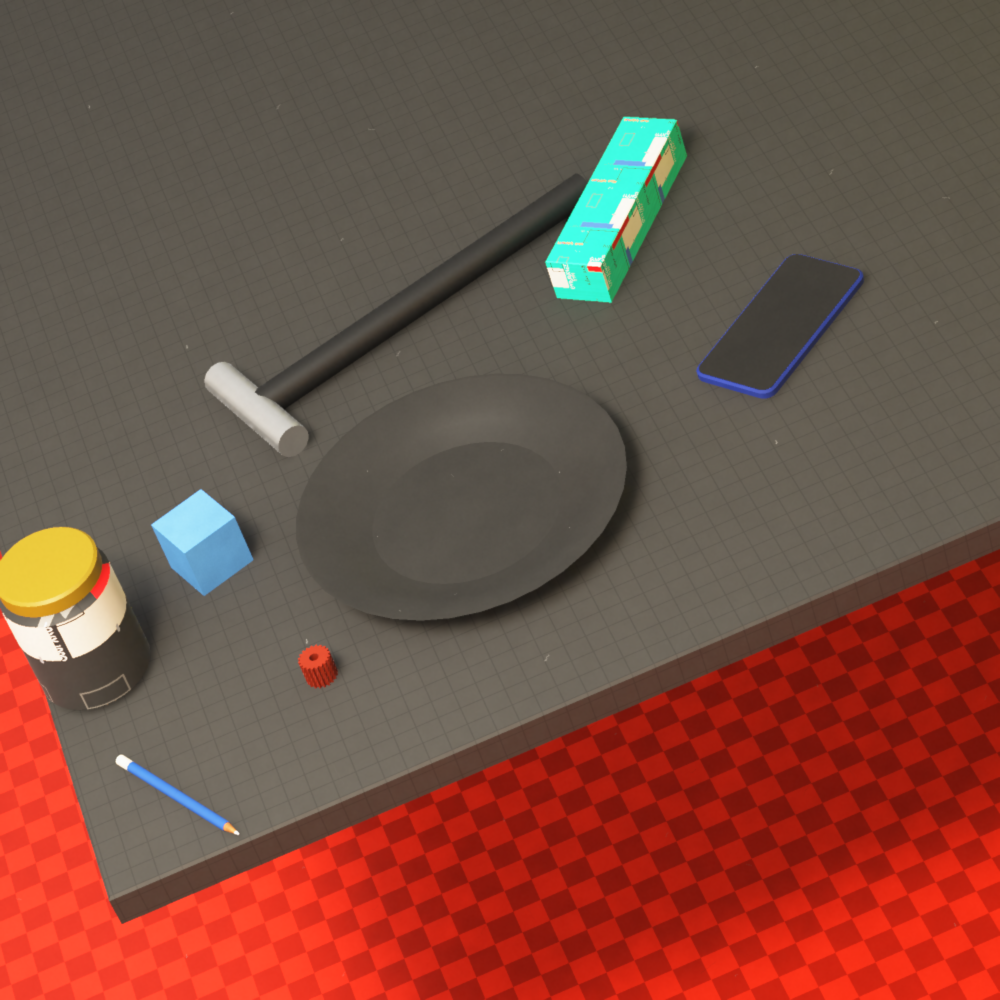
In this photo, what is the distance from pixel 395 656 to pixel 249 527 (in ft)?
0.64

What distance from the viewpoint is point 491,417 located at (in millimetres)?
2461

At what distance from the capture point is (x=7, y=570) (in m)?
2.32

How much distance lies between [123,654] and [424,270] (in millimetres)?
450

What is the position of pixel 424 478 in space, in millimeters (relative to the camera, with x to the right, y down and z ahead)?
(-56, -16, 2442)

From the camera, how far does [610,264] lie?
252.4 cm

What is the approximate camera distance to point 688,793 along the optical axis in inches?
122.16

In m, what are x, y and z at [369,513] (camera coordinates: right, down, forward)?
(-0.096, 0.010, 2.428)

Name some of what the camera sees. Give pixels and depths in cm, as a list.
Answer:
- jar [72,618]: 229.8 cm
- box [616,209]: 254.9 cm

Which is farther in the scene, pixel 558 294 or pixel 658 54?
pixel 658 54

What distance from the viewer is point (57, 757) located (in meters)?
3.35

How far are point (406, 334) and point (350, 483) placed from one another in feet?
0.57

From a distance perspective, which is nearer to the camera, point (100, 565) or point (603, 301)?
point (100, 565)

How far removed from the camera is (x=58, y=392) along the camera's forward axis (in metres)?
2.63

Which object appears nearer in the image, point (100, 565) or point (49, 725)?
point (100, 565)

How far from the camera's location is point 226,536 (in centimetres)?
240.6

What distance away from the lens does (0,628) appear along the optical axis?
350.7cm

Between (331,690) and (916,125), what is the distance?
672mm
